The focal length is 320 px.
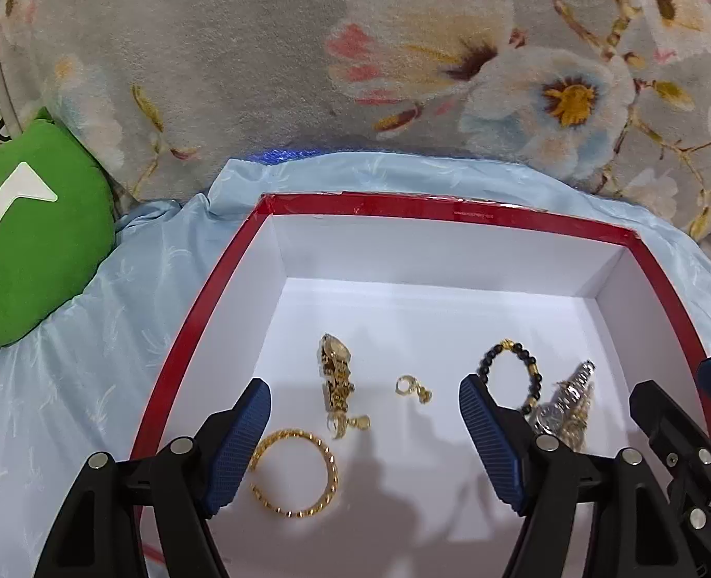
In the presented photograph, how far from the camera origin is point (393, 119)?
1.001ft

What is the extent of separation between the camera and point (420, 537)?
144 millimetres

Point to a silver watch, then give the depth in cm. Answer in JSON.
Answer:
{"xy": [565, 404], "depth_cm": 18.5}

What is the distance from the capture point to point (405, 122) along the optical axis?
12.11 inches

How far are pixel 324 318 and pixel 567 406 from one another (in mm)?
205

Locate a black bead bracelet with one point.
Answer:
(513, 373)

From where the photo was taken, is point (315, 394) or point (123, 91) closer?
point (315, 394)

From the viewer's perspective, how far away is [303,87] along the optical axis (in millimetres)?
278

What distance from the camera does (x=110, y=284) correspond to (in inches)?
11.27

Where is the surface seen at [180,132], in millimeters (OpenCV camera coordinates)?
(-206, -184, 304)

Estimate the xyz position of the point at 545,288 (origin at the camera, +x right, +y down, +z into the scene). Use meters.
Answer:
(0.177, -0.001, 0.262)

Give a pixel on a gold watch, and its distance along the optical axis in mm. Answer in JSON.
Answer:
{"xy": [334, 373], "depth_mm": 216}

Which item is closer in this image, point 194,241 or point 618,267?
point 618,267

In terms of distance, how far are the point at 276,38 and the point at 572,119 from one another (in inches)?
12.64

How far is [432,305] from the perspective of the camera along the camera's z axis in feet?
0.877

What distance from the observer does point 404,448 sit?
0.608ft

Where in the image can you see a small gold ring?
(412, 387)

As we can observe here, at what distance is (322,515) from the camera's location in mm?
156

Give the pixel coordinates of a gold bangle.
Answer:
[295,474]

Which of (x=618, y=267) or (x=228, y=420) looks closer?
(x=228, y=420)

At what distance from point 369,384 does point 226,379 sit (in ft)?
0.323

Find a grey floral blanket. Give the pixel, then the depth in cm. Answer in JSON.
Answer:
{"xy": [259, 61], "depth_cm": 24.9}

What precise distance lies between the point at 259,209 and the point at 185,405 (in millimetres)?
147
